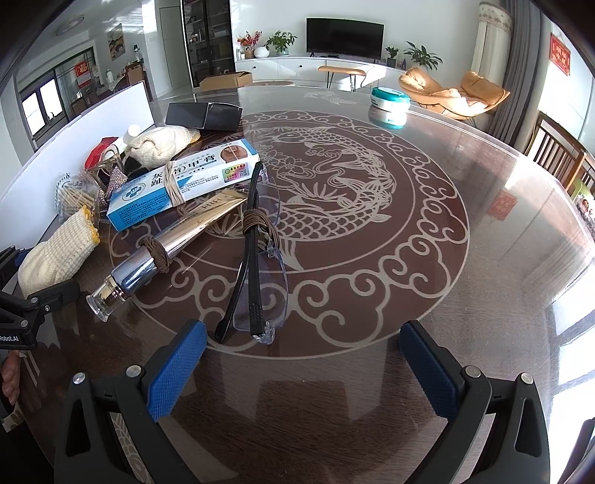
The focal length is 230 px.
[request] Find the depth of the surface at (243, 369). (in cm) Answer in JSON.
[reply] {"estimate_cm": 10}
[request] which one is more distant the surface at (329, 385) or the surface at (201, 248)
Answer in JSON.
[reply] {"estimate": "surface at (201, 248)"}
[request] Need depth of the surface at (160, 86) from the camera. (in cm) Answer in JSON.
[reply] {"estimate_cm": 270}
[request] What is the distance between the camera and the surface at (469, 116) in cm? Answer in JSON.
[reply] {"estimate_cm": 115}
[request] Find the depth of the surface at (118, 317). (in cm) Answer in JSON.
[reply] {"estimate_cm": 11}
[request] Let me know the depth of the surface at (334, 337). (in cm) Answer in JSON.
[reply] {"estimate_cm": 11}
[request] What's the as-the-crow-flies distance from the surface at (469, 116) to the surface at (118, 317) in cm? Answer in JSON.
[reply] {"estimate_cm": 207}
